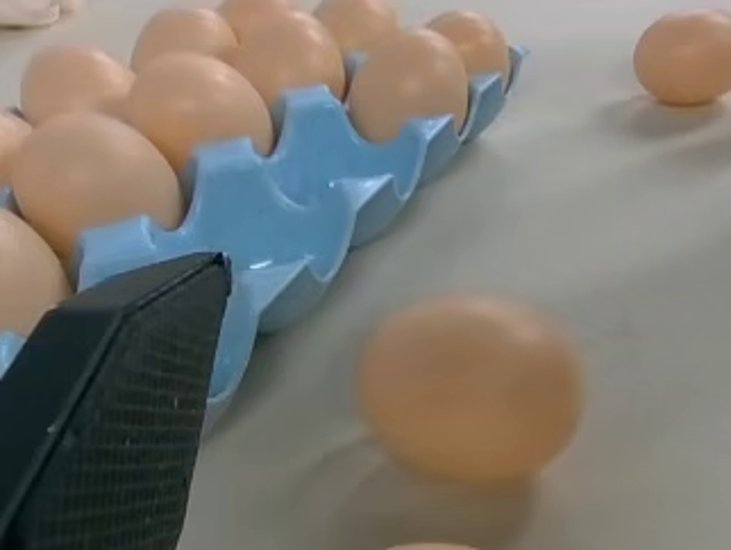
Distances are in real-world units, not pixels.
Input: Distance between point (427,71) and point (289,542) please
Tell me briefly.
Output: About 6.5 in, straight-line.
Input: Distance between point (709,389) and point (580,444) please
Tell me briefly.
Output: About 1.5 in, straight-line.
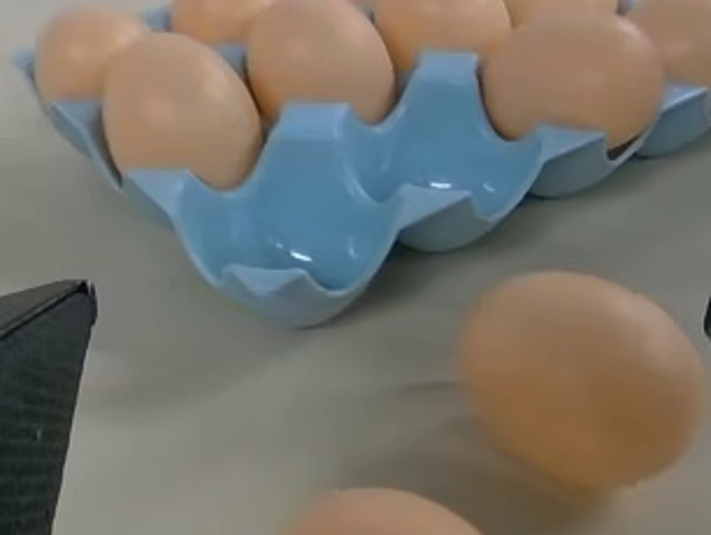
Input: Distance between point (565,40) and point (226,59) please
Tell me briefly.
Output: About 3.6 in, straight-line.
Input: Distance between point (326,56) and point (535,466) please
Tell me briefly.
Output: About 4.8 in, straight-line.
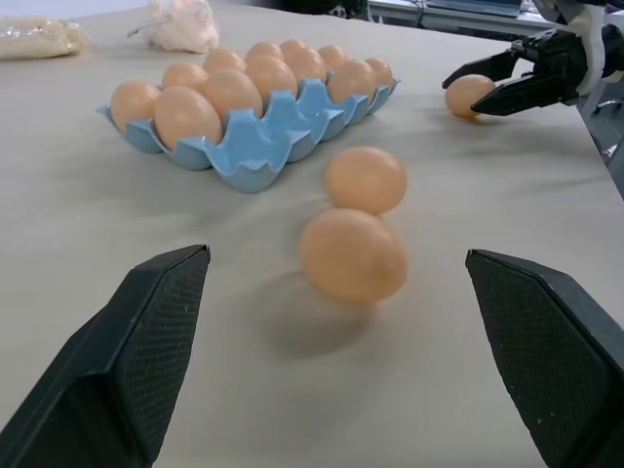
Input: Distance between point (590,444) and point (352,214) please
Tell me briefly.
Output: About 4.8 in, straight-line.
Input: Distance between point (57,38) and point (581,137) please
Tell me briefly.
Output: About 24.0 in, straight-line.
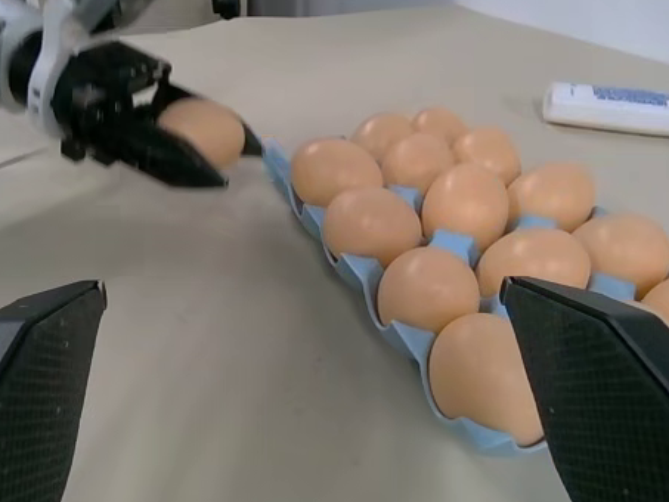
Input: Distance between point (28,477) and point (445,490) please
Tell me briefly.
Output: About 6.6 in, straight-line.
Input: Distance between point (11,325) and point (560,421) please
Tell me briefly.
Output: About 3.1 in, straight-line.
